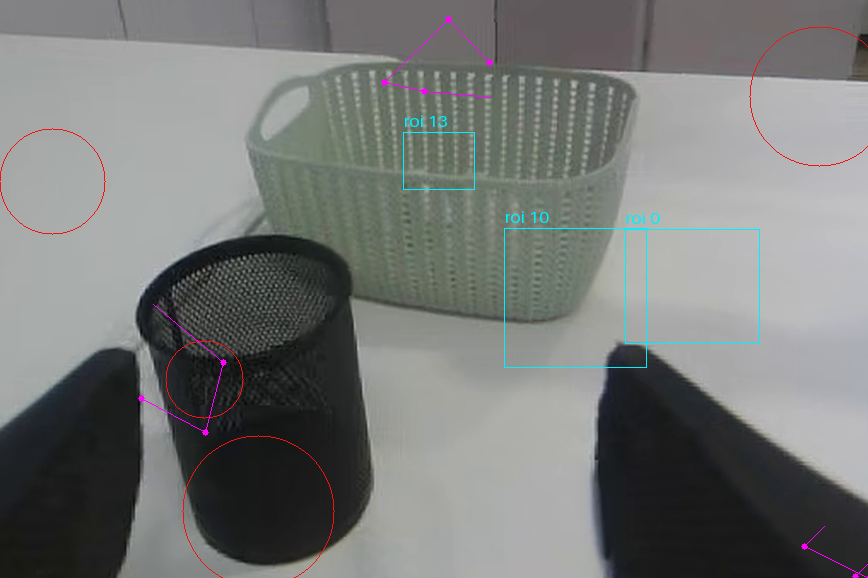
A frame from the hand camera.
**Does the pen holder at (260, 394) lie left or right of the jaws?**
left

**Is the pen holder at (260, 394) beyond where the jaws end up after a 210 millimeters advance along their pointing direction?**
no

